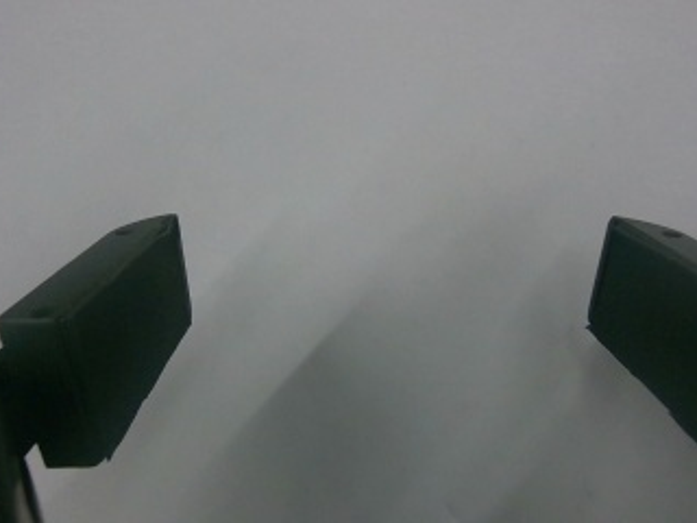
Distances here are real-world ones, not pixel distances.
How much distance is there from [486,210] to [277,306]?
2.48 inches

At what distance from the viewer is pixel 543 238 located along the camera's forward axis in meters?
0.12

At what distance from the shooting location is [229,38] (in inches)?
7.40

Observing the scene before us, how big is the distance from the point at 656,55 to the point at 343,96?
0.10m

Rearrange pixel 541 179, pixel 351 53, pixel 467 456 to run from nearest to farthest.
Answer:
pixel 467 456
pixel 541 179
pixel 351 53

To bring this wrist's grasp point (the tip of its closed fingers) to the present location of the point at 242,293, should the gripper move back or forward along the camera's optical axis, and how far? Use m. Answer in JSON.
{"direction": "forward", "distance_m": 0.028}

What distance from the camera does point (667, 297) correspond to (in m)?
0.07

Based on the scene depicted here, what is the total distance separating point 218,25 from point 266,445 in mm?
167

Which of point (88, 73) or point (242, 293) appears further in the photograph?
point (88, 73)

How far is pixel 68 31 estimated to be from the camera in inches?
8.83

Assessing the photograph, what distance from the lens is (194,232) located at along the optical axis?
151mm

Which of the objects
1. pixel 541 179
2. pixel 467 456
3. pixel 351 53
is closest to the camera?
pixel 467 456

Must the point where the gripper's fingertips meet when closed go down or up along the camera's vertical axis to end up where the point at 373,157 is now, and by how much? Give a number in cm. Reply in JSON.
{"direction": "up", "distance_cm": 2.8}

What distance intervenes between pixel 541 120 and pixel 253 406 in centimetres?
11.3

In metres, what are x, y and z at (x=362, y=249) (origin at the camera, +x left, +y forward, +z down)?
(-0.004, 0.132, -0.003)

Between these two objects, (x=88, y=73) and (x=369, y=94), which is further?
(x=88, y=73)

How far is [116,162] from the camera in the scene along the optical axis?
17.6 cm

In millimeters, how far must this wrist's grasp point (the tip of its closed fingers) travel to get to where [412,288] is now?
22

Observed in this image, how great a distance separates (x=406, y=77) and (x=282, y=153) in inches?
1.94

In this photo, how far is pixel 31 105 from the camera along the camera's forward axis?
0.20 meters

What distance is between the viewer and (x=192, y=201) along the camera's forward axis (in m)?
0.16

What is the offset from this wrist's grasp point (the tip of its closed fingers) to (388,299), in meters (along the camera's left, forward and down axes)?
(-0.003, 0.016, 0.015)

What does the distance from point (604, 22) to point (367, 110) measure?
0.257 feet

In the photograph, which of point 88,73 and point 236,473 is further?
point 88,73

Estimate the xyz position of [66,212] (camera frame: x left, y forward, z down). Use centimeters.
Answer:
(10.1, 17.1, -1.8)

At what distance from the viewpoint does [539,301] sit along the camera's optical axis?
4.47 inches

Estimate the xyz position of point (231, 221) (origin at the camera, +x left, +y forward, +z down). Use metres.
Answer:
(0.037, 0.150, -0.013)
